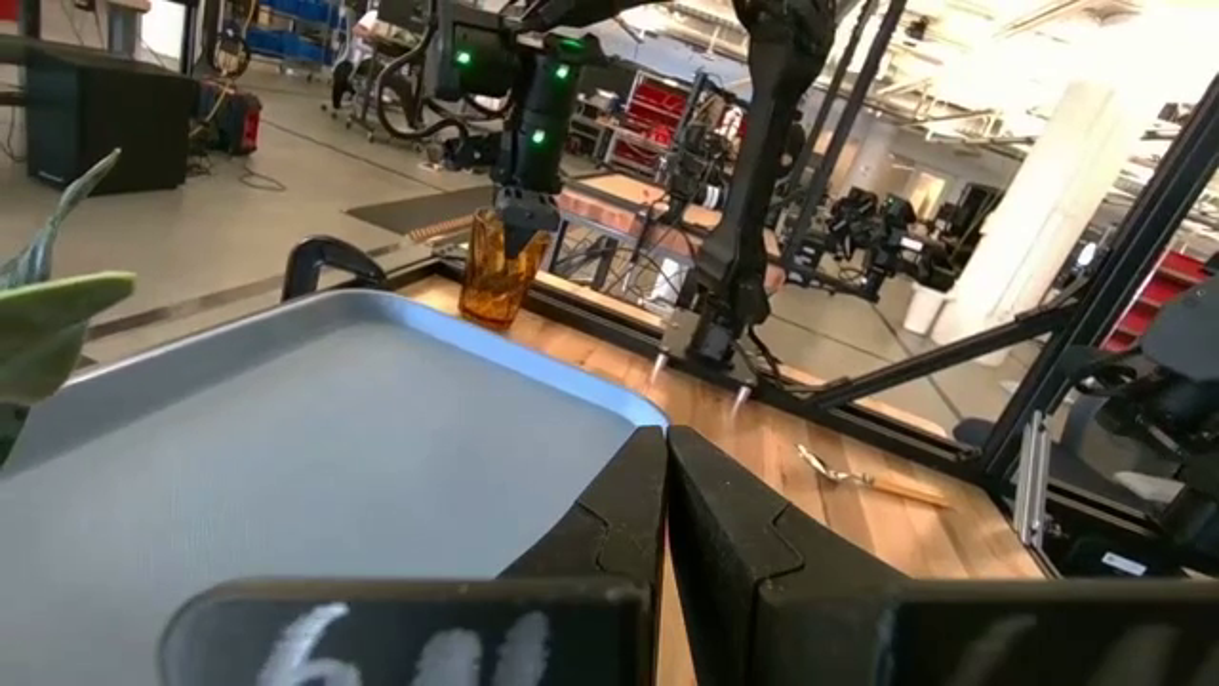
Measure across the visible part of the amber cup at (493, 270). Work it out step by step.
Actual size ≈ 7.2 cm
Edge pixels: (467, 260), (529, 285)
Size in pixels = √((529 - 467)² + (285 - 260)²) = 67 px
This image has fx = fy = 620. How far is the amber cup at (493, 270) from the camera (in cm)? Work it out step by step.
Depth = focal length × actual size / size in pixels = 620 × 7.2 / 67 = 66.6 cm
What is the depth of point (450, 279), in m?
0.793
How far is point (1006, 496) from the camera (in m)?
0.722
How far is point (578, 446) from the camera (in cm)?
52.1
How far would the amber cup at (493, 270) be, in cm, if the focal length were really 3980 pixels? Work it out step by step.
Depth = focal length × actual size / size in pixels = 3980 × 7.2 / 67 = 427.7 cm
